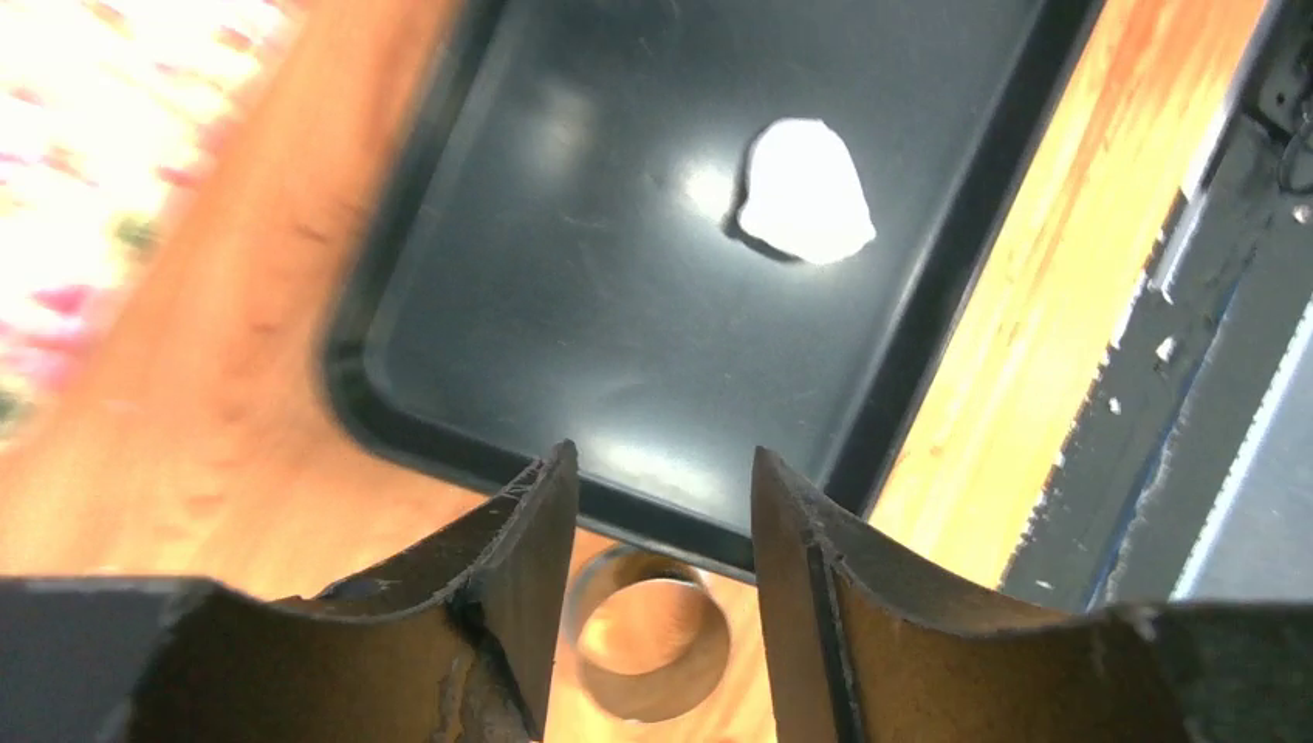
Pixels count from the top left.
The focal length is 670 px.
Tell me if the irregular white dough sheet would slide into a 0.1 m opening without touching the sides. Yes or no? -> Yes.
What is the depth value of the irregular white dough sheet? Measure in metres. -> 0.281
The irregular white dough sheet @ column 804, row 212 and the black tray @ column 562, row 310: distance? Measure in metres. -> 0.109
